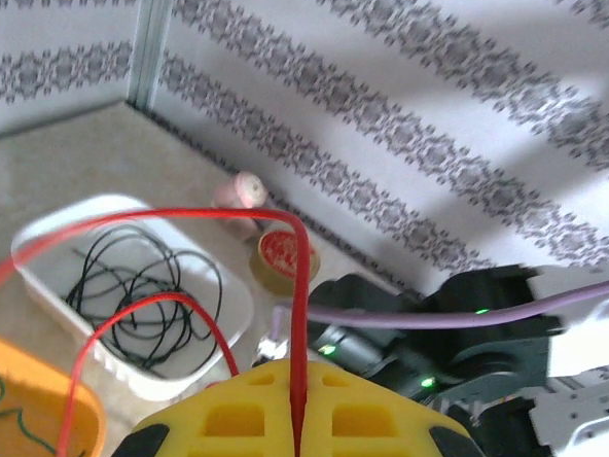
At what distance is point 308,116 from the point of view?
685 mm

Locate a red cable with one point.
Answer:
[298, 283]

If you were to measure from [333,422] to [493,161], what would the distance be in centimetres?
60.5

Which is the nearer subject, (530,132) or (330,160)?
(530,132)

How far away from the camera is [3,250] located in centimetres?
45.0

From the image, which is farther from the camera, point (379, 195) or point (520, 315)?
point (379, 195)

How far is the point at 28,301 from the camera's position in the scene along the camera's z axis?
1.382 ft

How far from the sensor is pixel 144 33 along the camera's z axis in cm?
71.2

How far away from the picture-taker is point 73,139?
627 millimetres

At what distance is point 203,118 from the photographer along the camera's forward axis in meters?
0.779

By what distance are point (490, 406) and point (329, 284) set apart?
262mm

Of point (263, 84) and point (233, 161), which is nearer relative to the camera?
point (263, 84)

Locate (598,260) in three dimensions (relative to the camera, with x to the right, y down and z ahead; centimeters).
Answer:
(43.0, 4.8, 59.6)

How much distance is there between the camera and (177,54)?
28.93 inches

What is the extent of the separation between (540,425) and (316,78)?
21.39 inches

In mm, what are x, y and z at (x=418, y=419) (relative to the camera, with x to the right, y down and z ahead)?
(19, 31, 65)

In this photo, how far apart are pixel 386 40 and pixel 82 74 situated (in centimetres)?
49.1

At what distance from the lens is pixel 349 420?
0.236ft
